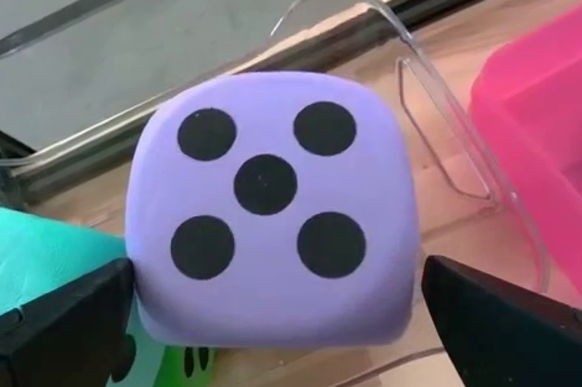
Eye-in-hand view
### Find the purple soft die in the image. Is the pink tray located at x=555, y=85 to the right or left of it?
right

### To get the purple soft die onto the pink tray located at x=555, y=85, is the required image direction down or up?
up

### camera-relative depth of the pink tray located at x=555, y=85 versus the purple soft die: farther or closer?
farther

